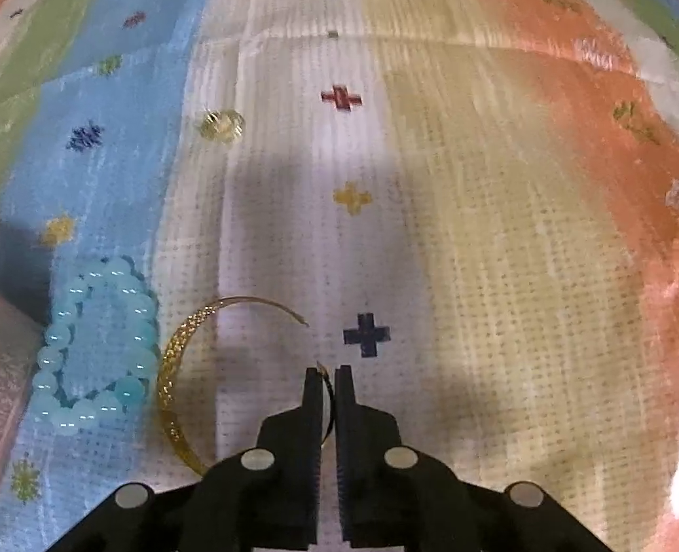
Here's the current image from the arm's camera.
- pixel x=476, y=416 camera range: 130 millimetres.
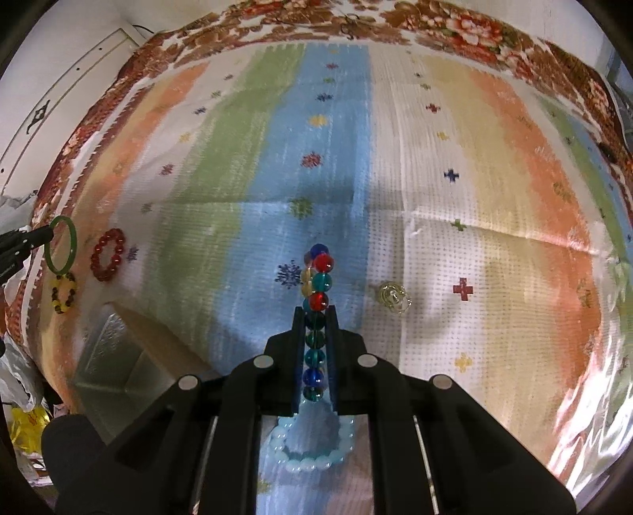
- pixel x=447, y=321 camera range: 163 millimetres.
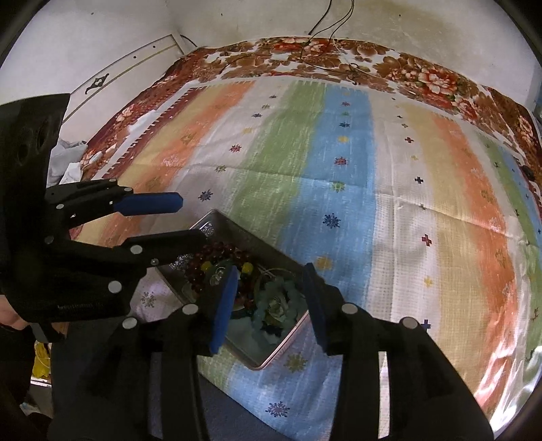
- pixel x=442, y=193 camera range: 263 millimetres.
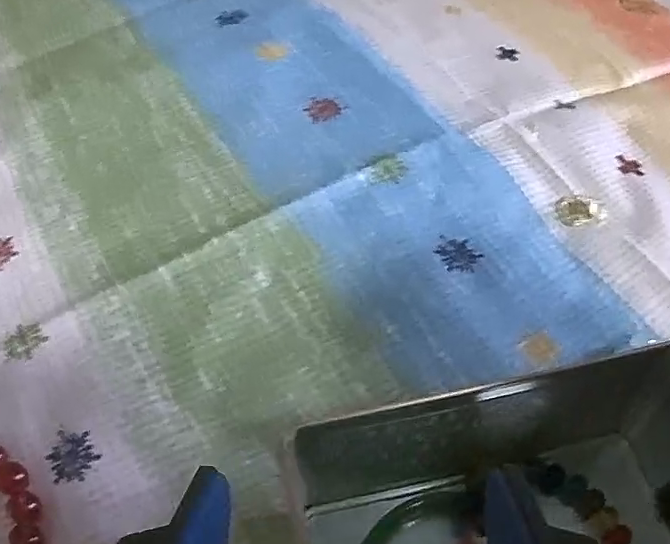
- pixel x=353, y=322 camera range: 259 millimetres.
